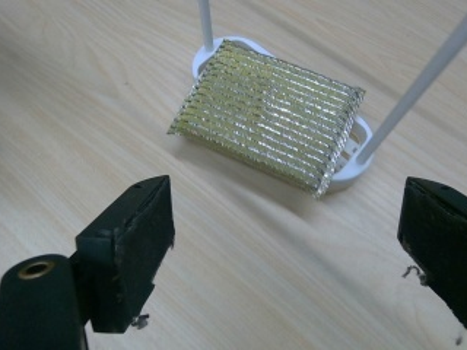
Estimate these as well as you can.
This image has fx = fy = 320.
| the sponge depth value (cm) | 23.2 |
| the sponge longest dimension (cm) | 12.1 |
